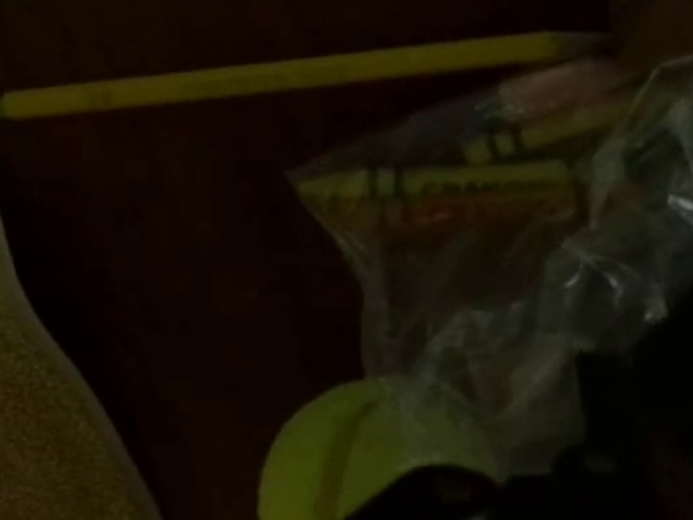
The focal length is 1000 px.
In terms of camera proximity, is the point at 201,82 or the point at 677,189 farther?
the point at 201,82

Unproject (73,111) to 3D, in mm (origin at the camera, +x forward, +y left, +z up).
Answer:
(281, 71, 39)

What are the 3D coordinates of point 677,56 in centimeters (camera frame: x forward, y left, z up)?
(22.0, -7.5, 4.6)

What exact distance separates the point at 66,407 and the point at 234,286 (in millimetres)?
60

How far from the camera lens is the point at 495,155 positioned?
0.250m

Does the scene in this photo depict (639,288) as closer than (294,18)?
Yes

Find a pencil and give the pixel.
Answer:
(265, 80)

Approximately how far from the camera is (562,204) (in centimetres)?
23.7

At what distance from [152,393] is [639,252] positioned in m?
0.166

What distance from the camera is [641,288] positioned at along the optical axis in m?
0.205

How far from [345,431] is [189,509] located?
96mm

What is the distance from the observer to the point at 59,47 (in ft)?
0.905

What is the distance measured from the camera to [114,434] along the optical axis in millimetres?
312

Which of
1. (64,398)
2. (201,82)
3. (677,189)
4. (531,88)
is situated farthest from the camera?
(64,398)

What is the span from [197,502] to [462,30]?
0.170 meters

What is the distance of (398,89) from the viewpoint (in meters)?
0.262

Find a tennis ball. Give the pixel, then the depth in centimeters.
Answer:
(332, 459), 25.3 centimeters

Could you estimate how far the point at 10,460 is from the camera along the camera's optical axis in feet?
1.036

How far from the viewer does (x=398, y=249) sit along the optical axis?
255mm
